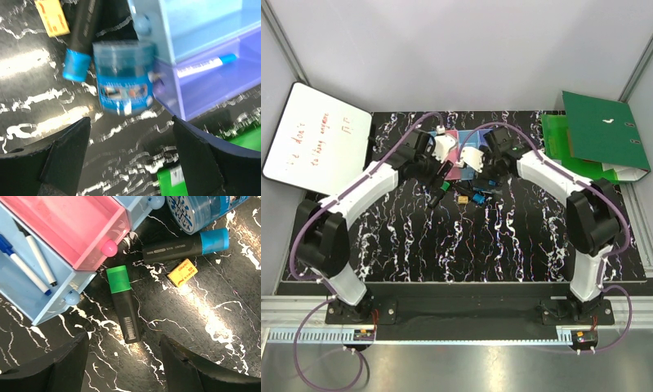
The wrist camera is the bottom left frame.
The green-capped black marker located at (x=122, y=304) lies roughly 10.7 cm from the fingertips.
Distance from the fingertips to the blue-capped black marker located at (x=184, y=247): 15.0 cm.
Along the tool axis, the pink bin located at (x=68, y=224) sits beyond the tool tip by 16.9 cm.
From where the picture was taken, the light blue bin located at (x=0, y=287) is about 20.2 cm away.
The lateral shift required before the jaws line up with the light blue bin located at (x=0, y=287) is 13.5 cm left.
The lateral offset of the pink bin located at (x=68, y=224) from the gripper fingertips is 7.7 cm left.
